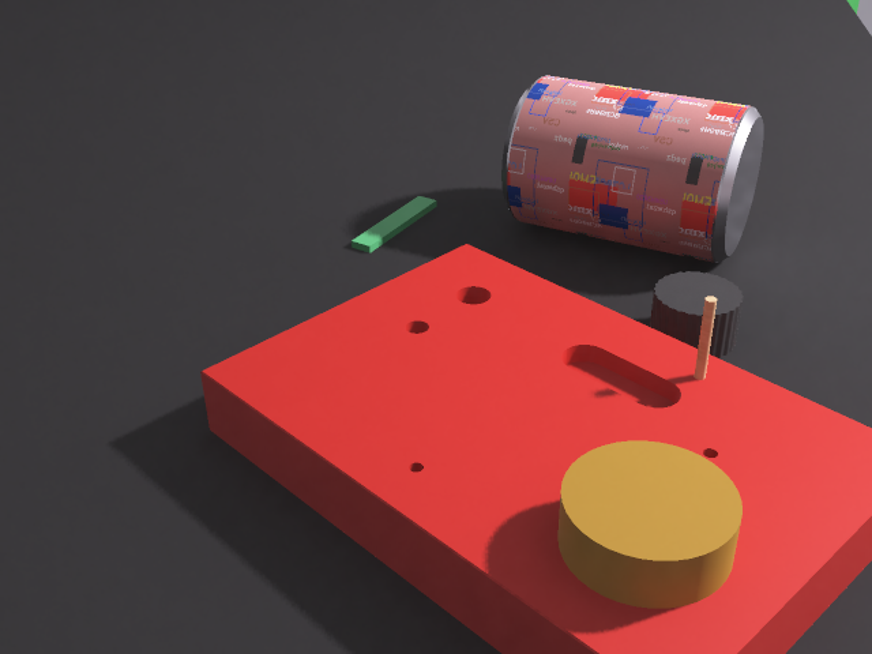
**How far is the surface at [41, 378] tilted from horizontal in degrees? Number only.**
0

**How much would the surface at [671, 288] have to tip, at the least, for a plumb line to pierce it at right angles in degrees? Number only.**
0

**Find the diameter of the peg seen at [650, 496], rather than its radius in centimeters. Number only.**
5

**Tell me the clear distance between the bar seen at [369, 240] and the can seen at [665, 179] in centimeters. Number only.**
5

